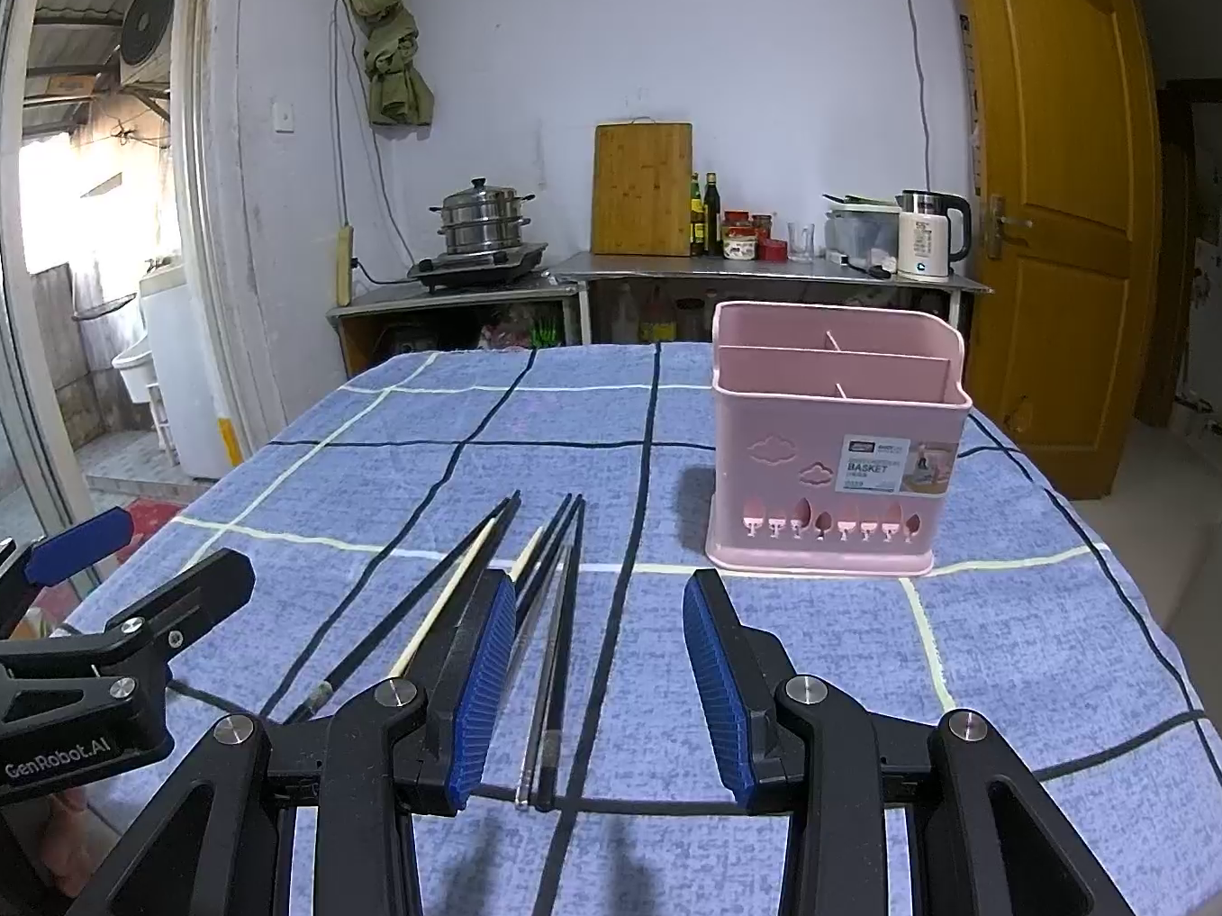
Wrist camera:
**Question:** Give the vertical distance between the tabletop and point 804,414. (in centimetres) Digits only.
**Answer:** 9.7

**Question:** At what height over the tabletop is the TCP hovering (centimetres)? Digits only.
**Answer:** 11.7

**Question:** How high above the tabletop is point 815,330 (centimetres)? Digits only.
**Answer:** 11.8

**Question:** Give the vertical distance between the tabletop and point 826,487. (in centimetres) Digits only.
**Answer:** 5.3

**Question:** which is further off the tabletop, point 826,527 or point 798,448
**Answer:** point 798,448

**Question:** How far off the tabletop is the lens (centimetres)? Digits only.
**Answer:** 20.7

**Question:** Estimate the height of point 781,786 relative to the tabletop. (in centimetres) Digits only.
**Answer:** 13.7

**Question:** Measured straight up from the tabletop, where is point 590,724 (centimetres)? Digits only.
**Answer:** 0.0

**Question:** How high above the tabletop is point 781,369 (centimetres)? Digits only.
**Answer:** 10.5

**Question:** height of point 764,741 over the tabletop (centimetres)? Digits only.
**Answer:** 13.8

